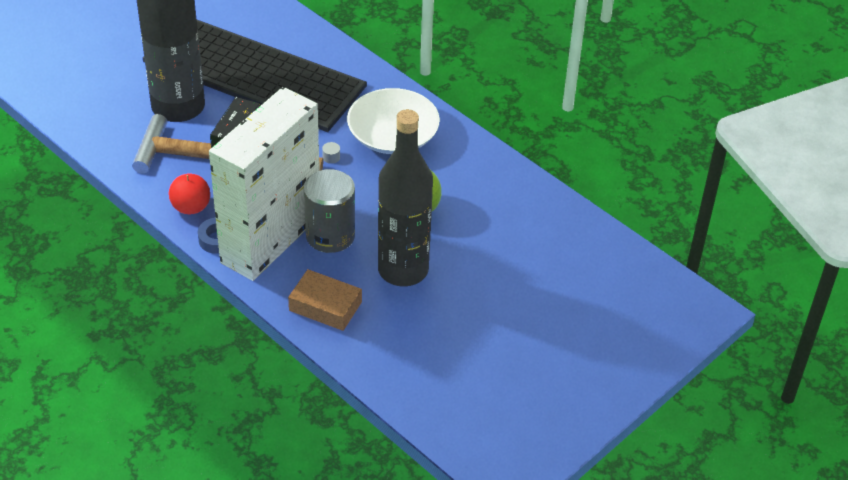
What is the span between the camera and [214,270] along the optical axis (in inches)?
87.76

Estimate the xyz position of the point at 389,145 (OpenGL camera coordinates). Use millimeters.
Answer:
(-55, 151, -2418)

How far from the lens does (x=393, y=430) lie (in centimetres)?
204.3

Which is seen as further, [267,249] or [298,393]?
[298,393]

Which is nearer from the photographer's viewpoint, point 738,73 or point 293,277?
point 293,277

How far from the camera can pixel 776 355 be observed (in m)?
3.276

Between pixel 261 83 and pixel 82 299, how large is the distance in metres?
1.041

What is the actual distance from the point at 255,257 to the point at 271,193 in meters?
0.105

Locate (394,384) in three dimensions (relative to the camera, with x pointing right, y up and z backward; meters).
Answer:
(-0.041, -0.200, -2.094)

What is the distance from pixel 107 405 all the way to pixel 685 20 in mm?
1892

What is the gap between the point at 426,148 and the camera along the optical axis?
2.421 meters

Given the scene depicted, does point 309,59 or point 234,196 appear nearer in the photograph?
point 234,196

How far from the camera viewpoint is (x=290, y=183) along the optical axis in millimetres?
2181

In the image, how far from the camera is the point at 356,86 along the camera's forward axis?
8.196 ft

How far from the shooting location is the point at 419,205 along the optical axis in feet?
6.898

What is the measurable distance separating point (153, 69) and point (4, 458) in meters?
1.052

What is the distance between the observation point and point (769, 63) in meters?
3.949
